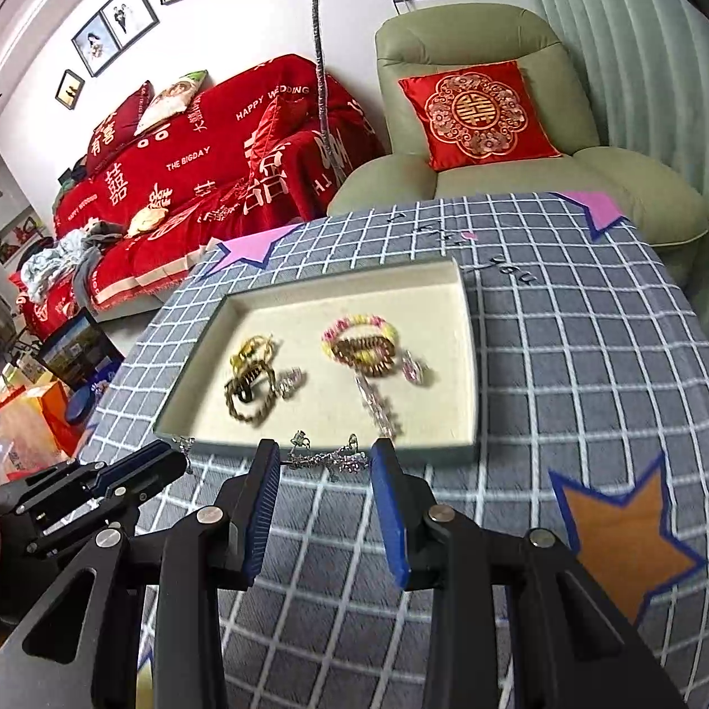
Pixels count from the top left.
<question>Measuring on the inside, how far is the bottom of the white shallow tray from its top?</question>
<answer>~0.028 m</answer>
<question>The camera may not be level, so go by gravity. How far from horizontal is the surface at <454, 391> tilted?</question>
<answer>~0°</answer>
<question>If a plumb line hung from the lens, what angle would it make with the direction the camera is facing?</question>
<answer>~45°</answer>
